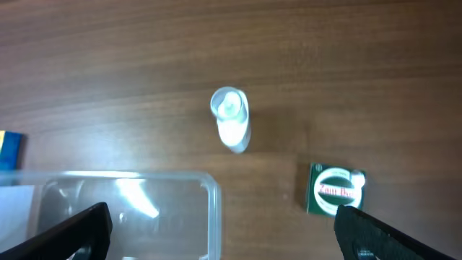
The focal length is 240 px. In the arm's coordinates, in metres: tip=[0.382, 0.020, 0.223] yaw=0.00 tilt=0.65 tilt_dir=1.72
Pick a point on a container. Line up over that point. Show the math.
Container: pixel (164, 204)
Spot straight below the gripper: (248, 189)
Error right in the picture ≈ -0.122 m
Error up in the picture ≈ -0.022 m
Picture right, in the arm's axes = (cos(yaw), sin(yaw)) = (cos(0.00), sin(0.00)) = (1.000, 0.000)
Picture up, in the arm's axes = (-sin(yaw), cos(yaw)) = (0.000, 1.000)
Move = error right · picture right + error up · picture up = -0.122 · (1.000, 0.000) + (-0.022) · (0.000, 1.000) = (-0.122, -0.022) m
Goal = tip + move = (0.382, 0.020) + (-0.122, -0.022) = (0.260, -0.002) m
Length of the move = √((-0.122)² + (-0.022)²) = 0.124 m
Already lined up (within 0.02 m)? 0.124 ≥ 0.02, so no
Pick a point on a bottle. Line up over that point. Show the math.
Bottle: pixel (228, 102)
Spot straight below the gripper: (248, 189)
Error right in the picture ≈ -0.013 m
Error up in the picture ≈ 0.083 m
Picture right, in the arm's axes = (cos(yaw), sin(yaw)) = (cos(0.00), sin(0.00)) = (1.000, 0.000)
Picture up, in the arm's axes = (-sin(yaw), cos(yaw)) = (0.000, 1.000)
Move = error right · picture right + error up · picture up = -0.013 · (1.000, 0.000) + 0.083 · (0.000, 1.000) = (-0.013, 0.083) m
Goal = tip + move = (0.382, 0.020) + (-0.013, 0.083) = (0.369, 0.103) m
Length of the move = √((-0.013)² + 0.083²) = 0.084 m
Already lined up (within 0.02 m)? 0.084 ≥ 0.02, so no
